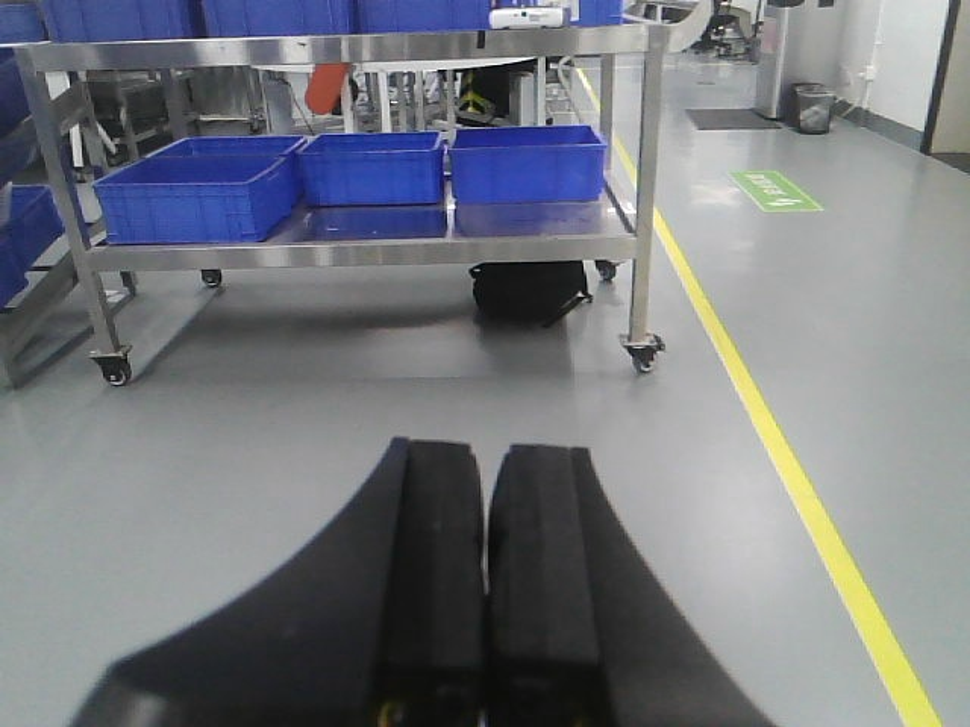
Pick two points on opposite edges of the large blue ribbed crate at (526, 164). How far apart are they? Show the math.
True span ≈ 43.9 cm
Edges: (452, 166), (604, 162)
Span in pixels = √((604 − 452)² + (166 − 162)²) = 152 px
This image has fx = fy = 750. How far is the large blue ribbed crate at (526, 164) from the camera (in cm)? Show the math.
Distance = focal length × true span / span in pixels = 750 × 43.9 / 152 = 216.6 cm
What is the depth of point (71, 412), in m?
1.897
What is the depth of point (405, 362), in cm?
210.6
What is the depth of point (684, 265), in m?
2.744
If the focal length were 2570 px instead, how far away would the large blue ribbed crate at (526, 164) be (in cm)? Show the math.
Distance = focal length × true span / span in pixels = 2570 × 43.9 / 152 = 742.3 cm
